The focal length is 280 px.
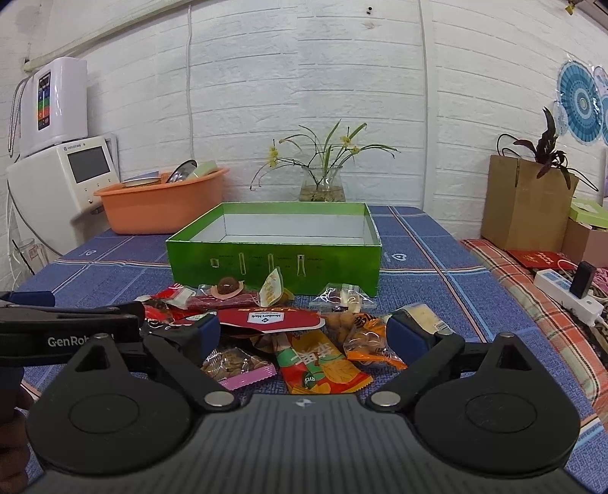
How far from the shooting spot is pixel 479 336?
0.26 metres

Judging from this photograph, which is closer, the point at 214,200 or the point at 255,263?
the point at 255,263

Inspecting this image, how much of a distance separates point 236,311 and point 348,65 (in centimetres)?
68.8

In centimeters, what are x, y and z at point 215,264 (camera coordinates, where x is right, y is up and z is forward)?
(-11.6, -2.3, 35.3)

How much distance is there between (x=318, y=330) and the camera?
9.72 inches

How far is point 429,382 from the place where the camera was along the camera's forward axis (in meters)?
0.06

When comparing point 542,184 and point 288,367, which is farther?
point 542,184

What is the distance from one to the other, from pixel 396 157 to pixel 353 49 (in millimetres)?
322

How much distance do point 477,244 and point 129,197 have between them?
88.7 cm

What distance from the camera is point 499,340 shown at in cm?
7.3

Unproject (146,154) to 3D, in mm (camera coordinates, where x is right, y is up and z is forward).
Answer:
(-502, 292, 761)

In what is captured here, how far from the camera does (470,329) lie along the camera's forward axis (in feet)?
0.89

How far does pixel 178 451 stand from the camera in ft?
0.12

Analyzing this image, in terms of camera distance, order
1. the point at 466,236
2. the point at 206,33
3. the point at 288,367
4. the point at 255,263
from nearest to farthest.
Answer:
1. the point at 288,367
2. the point at 255,263
3. the point at 206,33
4. the point at 466,236

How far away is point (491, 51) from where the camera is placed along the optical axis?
55.2cm

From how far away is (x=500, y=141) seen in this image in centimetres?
65.9

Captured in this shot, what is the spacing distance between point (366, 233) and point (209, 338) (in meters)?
0.39

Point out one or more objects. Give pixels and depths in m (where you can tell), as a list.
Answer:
- white brick wall (304, 95): 0.677 m
- green box (274, 243)
- flower vase (322, 186): 0.647 m
